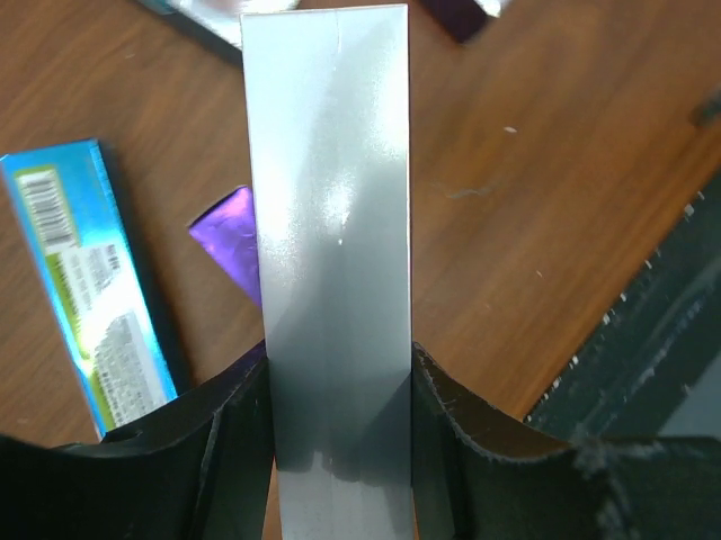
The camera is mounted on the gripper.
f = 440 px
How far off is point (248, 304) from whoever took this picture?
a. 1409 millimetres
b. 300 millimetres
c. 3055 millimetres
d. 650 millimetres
b. 300 millimetres
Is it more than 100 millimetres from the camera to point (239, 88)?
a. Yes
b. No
a. Yes
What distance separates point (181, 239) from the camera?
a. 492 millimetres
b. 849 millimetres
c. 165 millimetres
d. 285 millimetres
d. 285 millimetres
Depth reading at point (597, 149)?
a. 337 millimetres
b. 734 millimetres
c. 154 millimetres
a. 337 millimetres
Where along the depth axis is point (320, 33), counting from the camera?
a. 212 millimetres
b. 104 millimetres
b. 104 millimetres
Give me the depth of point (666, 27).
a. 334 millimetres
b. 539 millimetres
a. 334 millimetres
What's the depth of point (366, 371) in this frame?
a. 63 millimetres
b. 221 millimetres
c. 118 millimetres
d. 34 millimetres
c. 118 millimetres
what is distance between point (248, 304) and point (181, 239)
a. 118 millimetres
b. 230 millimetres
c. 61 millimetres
c. 61 millimetres
